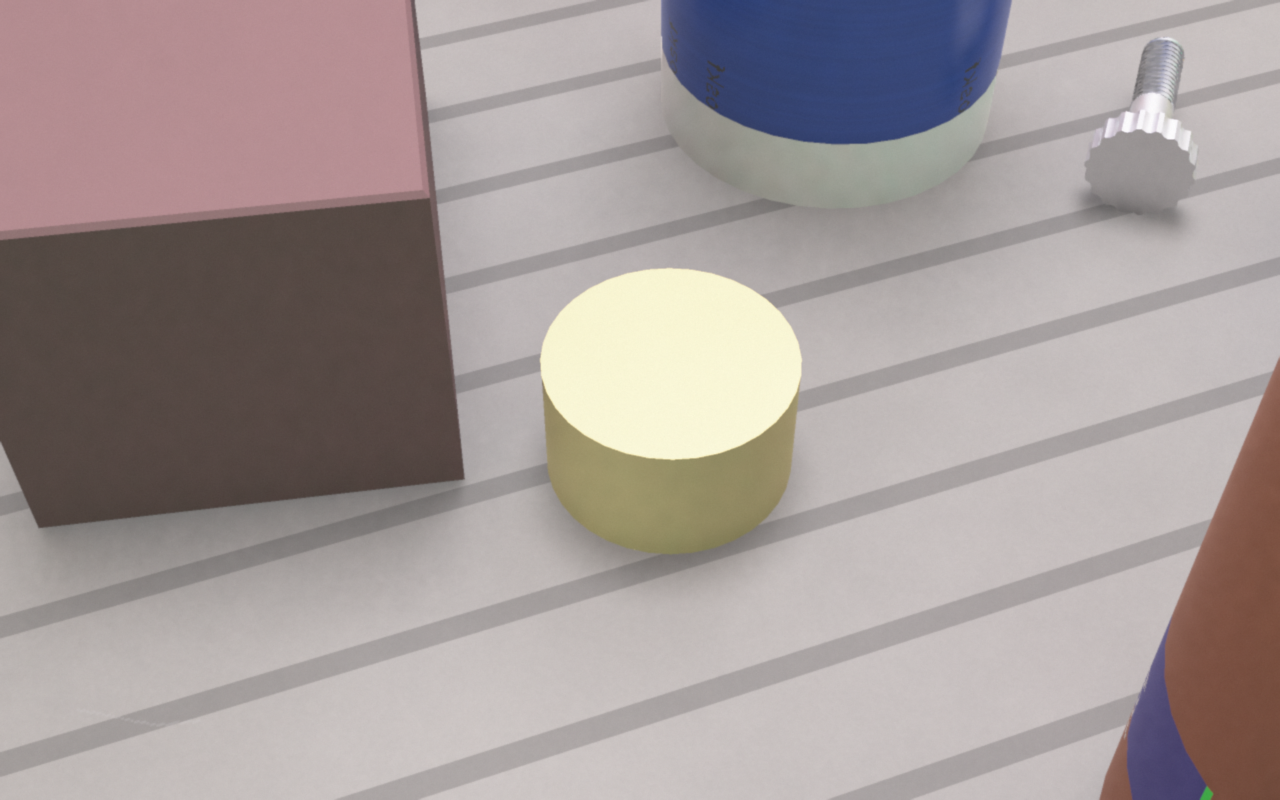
The distance from the cylinder at 670,409 to point 960,395 is 6 cm.
The Euclidean distance from the bolt at 1146,140 to point 1093,416 measures 5 cm.
The bolt at 1146,140 appears at a camera distance of 29 cm.
The range from the camera to the cylinder at 670,409 is 24 cm.
Measured point to point, point 147,63 and point 779,131 are 11 cm apart.
Of point 147,63 and point 960,395, the more distant from the viewpoint is point 960,395.
